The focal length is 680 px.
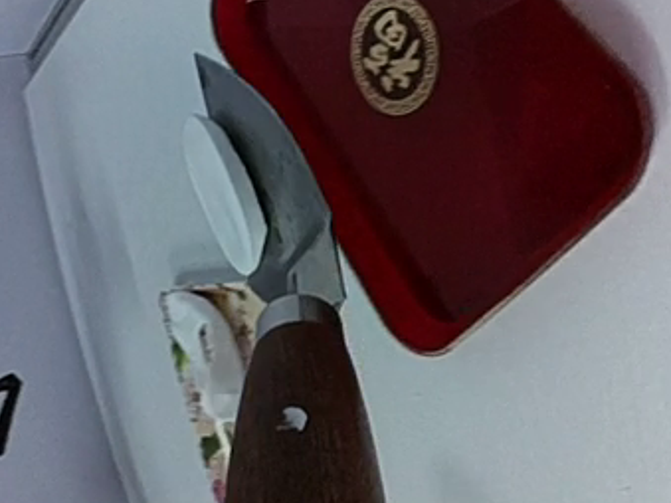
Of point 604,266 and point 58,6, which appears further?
point 58,6

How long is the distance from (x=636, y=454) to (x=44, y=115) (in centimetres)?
73.4

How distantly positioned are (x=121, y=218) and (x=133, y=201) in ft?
0.151

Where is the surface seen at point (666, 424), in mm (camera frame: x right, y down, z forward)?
(124, 66, 232)

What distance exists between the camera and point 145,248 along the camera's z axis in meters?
0.581

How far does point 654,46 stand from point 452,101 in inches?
3.69

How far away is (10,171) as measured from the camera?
823 millimetres

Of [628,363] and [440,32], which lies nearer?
[628,363]

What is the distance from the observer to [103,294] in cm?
71.0

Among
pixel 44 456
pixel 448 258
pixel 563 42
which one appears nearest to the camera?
pixel 563 42

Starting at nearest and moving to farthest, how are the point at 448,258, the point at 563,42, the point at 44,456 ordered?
the point at 563,42 < the point at 448,258 < the point at 44,456

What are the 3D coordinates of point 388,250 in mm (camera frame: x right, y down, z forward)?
(26, 0, 328)

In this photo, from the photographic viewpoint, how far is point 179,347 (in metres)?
0.533

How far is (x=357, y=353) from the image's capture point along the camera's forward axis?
37.3 cm

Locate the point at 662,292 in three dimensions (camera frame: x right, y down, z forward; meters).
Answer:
(0.116, 0.015, 0.223)

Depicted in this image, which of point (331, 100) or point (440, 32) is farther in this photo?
point (331, 100)

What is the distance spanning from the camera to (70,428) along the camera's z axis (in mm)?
837

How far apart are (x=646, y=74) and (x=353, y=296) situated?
0.200 metres

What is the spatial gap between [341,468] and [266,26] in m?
0.316

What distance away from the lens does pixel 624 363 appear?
0.242m

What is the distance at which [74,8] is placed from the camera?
2.021 ft

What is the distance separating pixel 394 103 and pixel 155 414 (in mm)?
477

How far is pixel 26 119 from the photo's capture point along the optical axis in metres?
0.839
